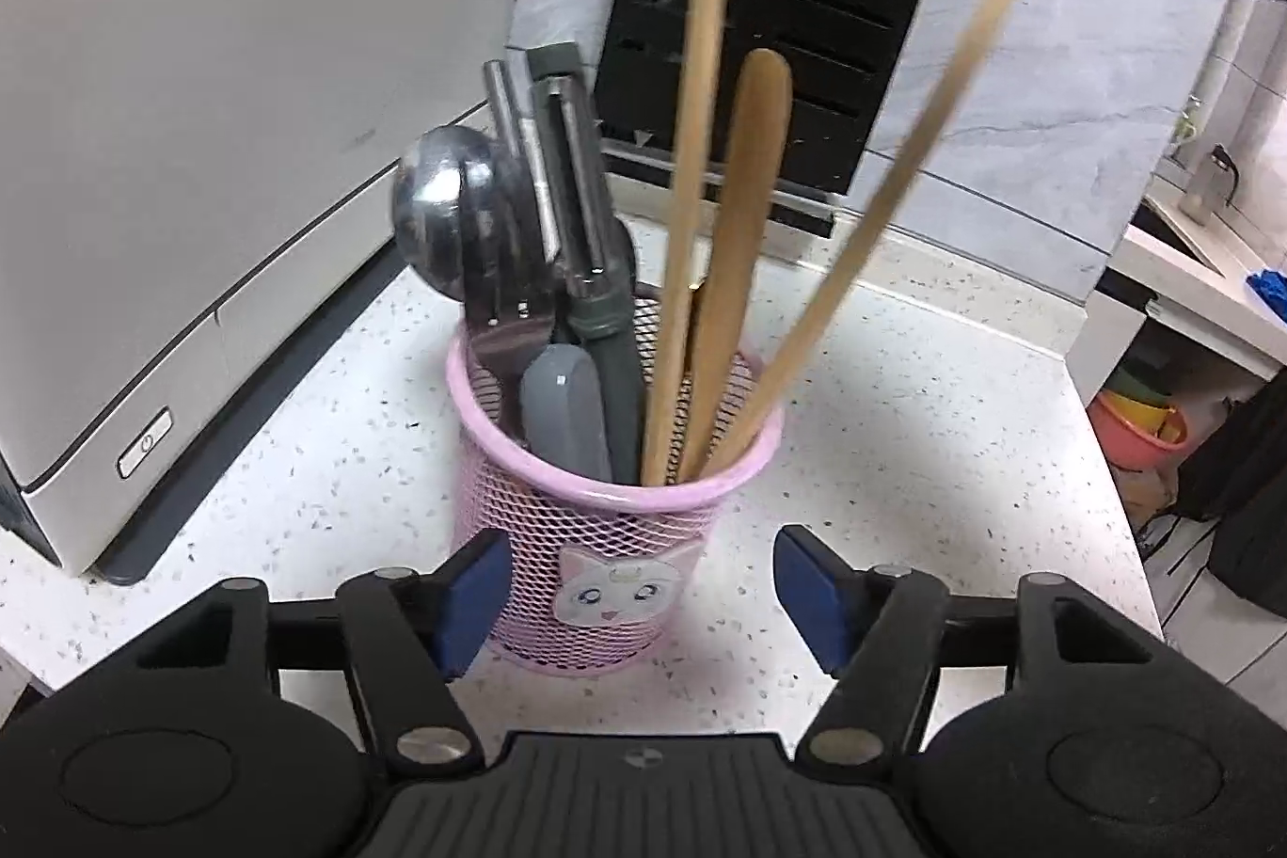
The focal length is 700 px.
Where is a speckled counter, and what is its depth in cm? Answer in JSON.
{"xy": [922, 405], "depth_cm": 37.0}
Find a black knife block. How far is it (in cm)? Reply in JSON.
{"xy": [781, 20], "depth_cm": 33.7}
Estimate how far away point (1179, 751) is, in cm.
4.8
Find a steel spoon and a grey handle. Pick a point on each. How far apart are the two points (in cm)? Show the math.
Steel spoon: at (442, 208), depth: about 13.2 cm
Grey handle: at (560, 405), depth: about 15.7 cm
Gap in the image plane: about 4.5 cm
Depth gap = 15.7 - 13.2 = 2.5 cm
Distance = sqrt(gap in the image plane^2 + depth gap^2) = sqrt(4.5^2 + 2.5^2) = 5.1 cm
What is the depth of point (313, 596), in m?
0.206
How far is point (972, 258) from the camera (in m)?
0.446
